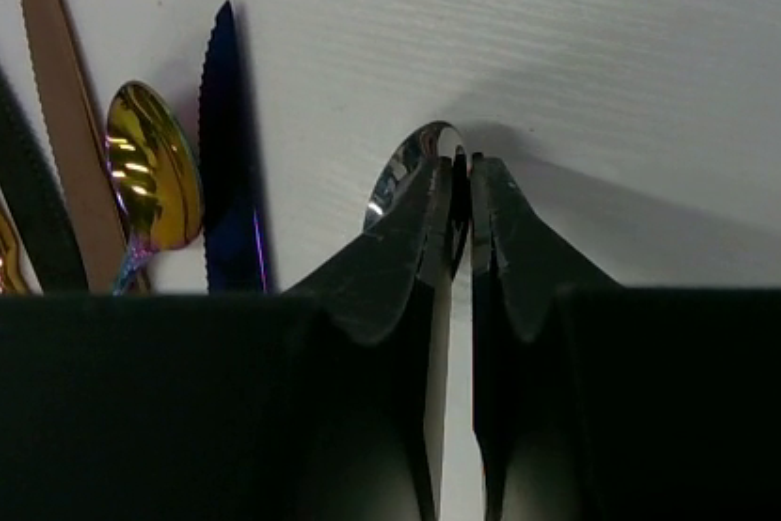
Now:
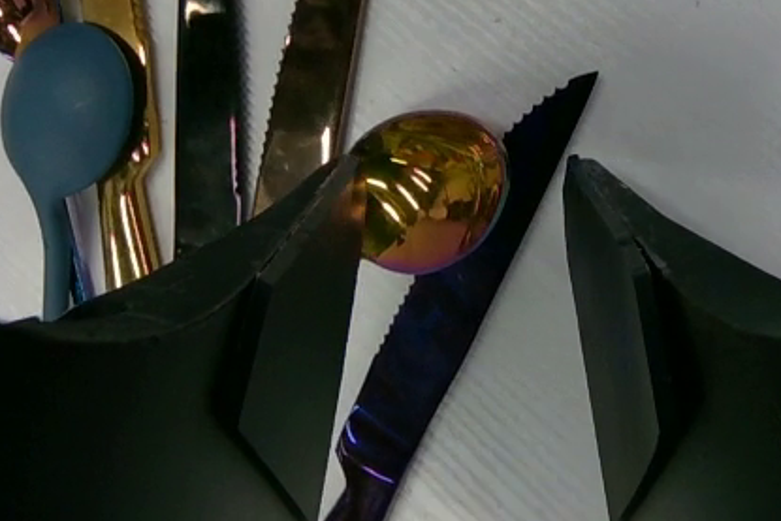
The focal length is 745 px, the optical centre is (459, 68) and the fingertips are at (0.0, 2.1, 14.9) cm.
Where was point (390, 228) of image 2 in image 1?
[145, 204]
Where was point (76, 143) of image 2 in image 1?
out of view
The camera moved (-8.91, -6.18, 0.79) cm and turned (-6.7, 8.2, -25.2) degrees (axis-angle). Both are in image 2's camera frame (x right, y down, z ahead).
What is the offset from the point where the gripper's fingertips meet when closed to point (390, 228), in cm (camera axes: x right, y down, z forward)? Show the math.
Same point in image 1: (145, 204)
Lens distortion: small
Corrected for the turn = (145, 204) rotated by (6.7, -8.2, 25.2) degrees = (3, -56)
Disparity in x = 3 − 390 = -387 px
Pixels from centre = 3 − 459 = -456 px
Depth = (focal length × move right − pixels from centre × move ahead) / disparity = (745 × (-8.91) − (-456) × 0.79) / (-387) = (-6637.95 − (-360.24)) / (-387) = -6277.71 / (-387) = 16.2 cm
Right of the camera = (x − centre x) × depth / focal length = (390 − 459) × 16.2 / 745 = -1.5 cm
Down from the camera = (y − centre y) × depth / focal length = (228 − 68) × 16.2 / 745 = 3.5 cm
From the fingertips = (right, down, depth) − fingertips = (-1.5, 3.5, 16.2) − (0.0, 2.1, 14.9) = (-1.5, 1.4, 1.3) cm
Between the fingers? no
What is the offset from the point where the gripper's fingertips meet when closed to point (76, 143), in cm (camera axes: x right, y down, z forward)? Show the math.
Same point in image 1: out of view, so can't triangulate
Depth by eye ≈ 18.5 cm
Right of the camera = (x − centre x) × depth / focal length = (76 − 459) × 18.5 / 745 = -9.5 cm
Down from the camera = (y − centre y) × depth / focal length = (143 − 68) × 18.5 / 745 = 1.9 cm
From the fingertips = (right, down, depth) − fingertips = (-9.5, 1.9, 18.5) − (0.0, 2.1, 14.9) = (-9.5, -0.2, 3.6) cm
Between the fingers? no
